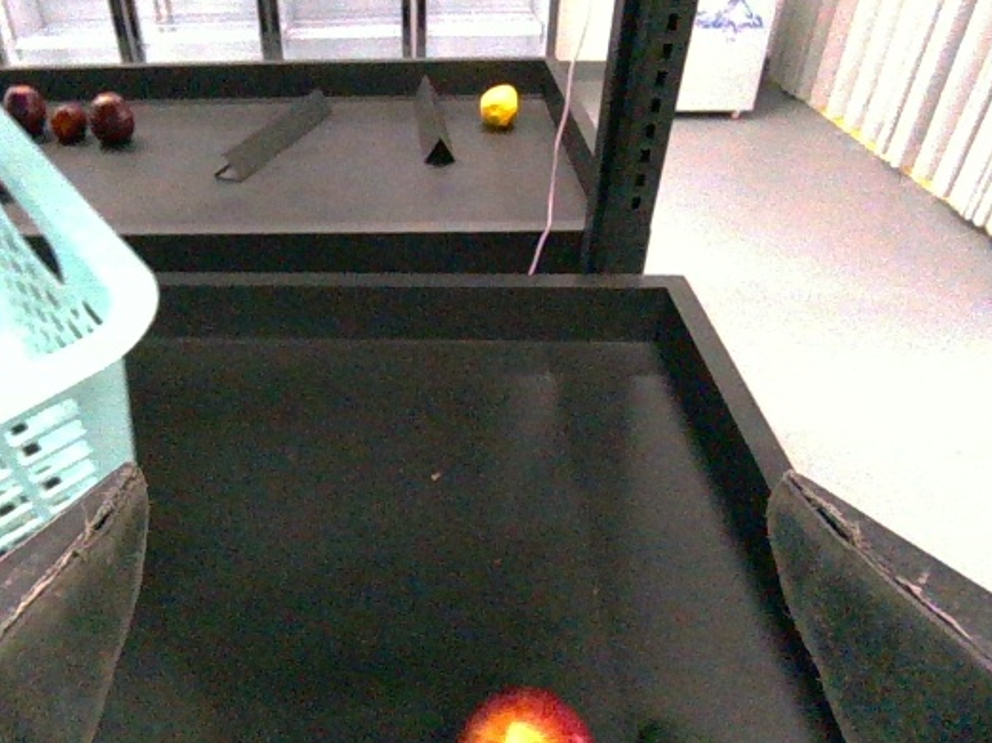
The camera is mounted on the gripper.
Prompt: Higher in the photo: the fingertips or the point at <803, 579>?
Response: The fingertips.

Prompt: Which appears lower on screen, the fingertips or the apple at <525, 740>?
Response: The apple at <525, 740>.

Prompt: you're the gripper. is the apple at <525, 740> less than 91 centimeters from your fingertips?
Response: Yes.

